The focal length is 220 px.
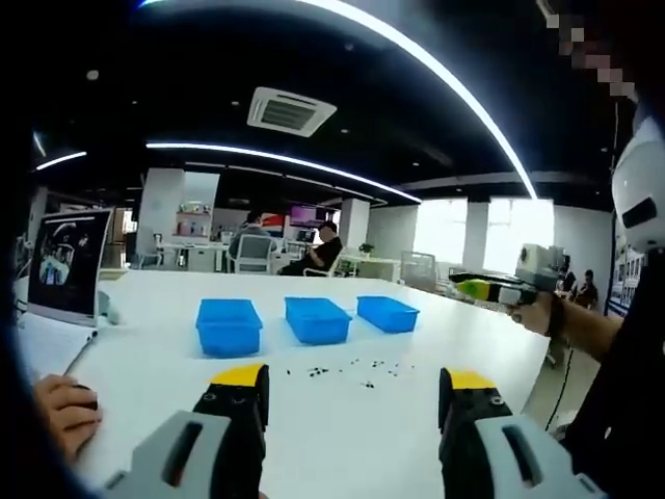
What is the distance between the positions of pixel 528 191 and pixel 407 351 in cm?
432.1

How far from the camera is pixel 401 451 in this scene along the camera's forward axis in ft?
0.55

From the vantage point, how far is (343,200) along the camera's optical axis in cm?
524.0

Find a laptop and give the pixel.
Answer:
(68, 260)

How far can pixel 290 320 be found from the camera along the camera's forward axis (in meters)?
0.49

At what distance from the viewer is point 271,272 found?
287.4cm

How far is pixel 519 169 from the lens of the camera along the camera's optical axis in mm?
2245

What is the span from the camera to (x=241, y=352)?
328 millimetres

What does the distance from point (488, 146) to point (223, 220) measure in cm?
538.6

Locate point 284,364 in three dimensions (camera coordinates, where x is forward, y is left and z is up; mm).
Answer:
(327, 106, -158)

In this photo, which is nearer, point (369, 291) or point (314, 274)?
point (369, 291)

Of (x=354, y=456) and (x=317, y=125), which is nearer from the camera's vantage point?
(x=354, y=456)

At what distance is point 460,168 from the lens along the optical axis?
10.444 ft

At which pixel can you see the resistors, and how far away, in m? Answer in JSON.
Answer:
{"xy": [369, 386], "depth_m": 0.297}

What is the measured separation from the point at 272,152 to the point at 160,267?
2.66 m

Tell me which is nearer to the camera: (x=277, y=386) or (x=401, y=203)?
(x=277, y=386)

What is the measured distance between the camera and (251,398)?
7.5 cm

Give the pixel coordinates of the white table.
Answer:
(135,344)

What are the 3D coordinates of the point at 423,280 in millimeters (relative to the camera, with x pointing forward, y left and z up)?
(2444, -868, -136)

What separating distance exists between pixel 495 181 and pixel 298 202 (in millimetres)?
4295
